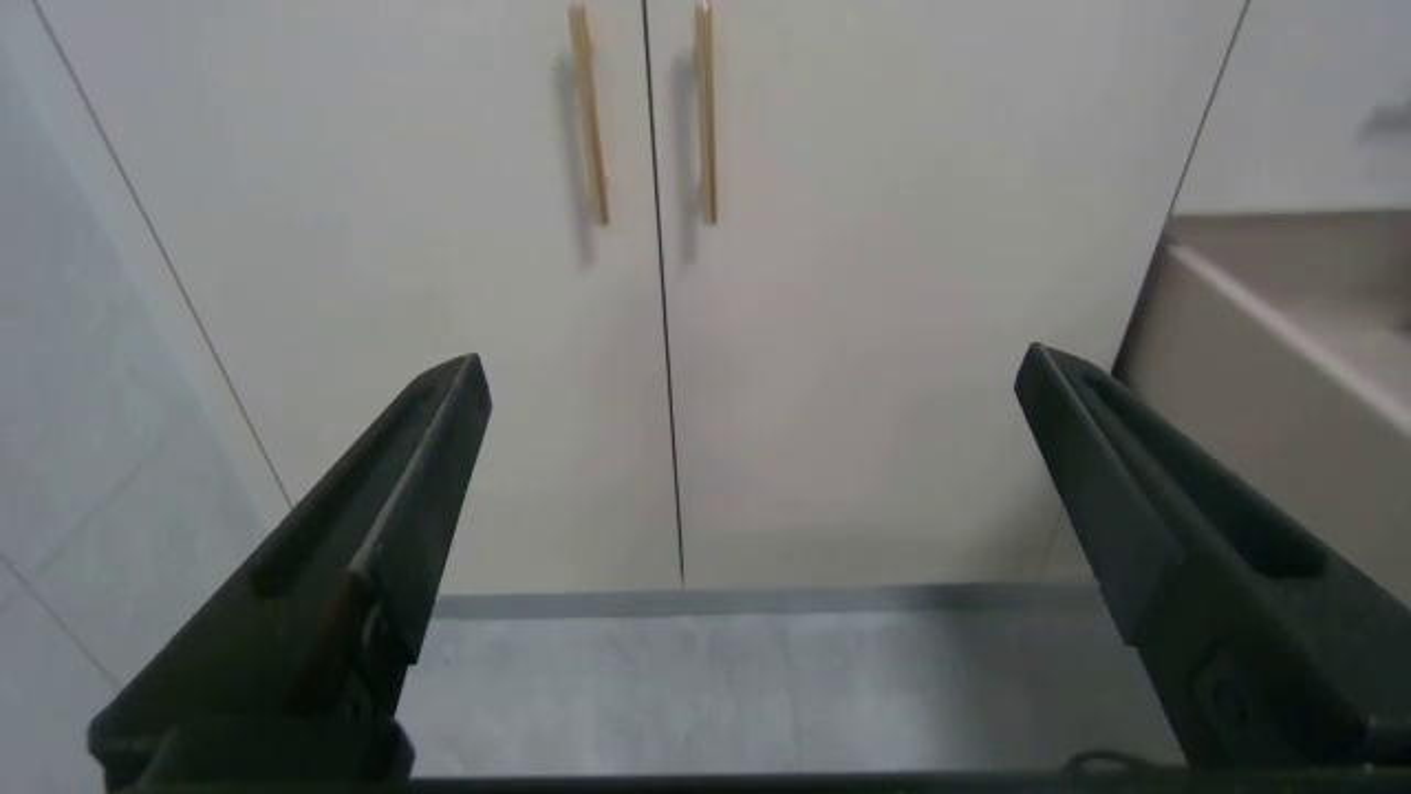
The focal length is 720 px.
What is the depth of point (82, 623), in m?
0.544
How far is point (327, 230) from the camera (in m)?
0.566
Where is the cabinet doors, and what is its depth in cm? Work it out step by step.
Location: (885, 263)
Opposite edges: (666, 293), (1136, 293)
Span in pixels = 1136 − 666 = 470 px
Actual span ≈ 39.9 cm
Distance = focal length × actual span / span in pixels = 720 × 39.9 / 470 = 61.1 cm
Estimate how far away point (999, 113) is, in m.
0.514
